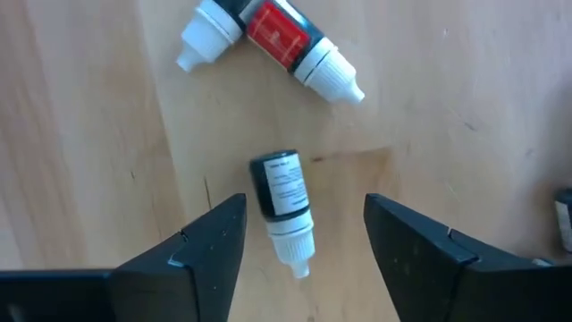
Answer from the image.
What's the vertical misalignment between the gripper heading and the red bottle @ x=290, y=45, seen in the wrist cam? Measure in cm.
5.8 cm up.
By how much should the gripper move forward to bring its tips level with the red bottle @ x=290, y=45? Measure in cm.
1.1 cm.
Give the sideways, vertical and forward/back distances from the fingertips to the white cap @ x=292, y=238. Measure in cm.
0.8 cm to the left; 0.6 cm down; 1.0 cm back.
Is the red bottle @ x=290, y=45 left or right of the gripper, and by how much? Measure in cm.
0.9 cm to the left.
